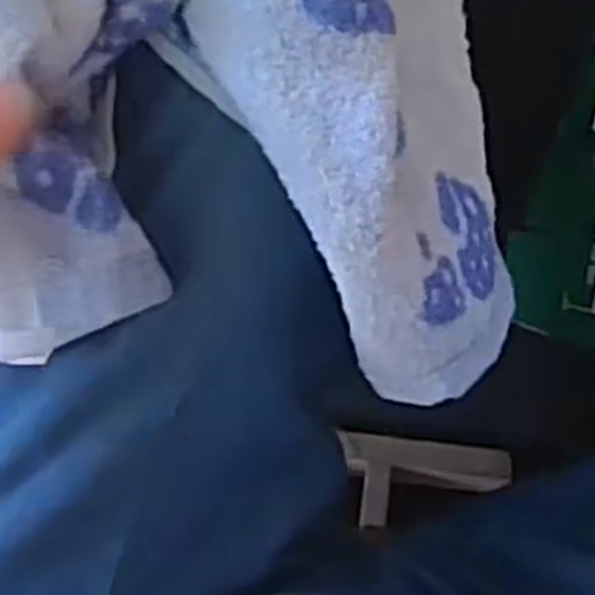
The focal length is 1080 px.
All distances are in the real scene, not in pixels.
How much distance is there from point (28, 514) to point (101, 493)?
0.095ft

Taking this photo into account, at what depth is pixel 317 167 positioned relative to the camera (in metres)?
0.31

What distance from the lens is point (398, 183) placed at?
32.8 centimetres

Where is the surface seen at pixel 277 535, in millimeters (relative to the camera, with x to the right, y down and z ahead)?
(-7, 93, 425)

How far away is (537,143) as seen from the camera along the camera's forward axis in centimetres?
77.6

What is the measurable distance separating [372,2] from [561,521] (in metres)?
0.32

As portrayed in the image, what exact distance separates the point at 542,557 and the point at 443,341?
0.18m

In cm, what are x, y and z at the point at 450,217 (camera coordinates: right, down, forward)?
(5.2, -2.7, 36.1)

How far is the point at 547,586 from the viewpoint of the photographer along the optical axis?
0.47m

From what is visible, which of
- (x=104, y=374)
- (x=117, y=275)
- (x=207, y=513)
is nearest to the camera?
(x=117, y=275)

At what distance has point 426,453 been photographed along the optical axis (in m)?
0.74

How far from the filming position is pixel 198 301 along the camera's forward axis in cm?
35.3

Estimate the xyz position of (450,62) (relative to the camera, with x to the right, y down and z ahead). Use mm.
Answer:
(53, -82, 371)

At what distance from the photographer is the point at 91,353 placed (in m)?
0.36

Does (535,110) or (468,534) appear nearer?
(468,534)

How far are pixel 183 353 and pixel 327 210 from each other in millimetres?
77

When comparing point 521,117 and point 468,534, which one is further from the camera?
point 521,117

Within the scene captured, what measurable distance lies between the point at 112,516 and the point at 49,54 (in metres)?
0.18

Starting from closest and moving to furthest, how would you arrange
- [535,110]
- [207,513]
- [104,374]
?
1. [104,374]
2. [207,513]
3. [535,110]

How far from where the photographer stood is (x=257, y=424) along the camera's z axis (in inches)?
15.32

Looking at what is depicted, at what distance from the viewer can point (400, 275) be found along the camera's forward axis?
1.095 feet

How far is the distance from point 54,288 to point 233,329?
0.248 ft

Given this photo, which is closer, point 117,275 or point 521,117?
point 117,275
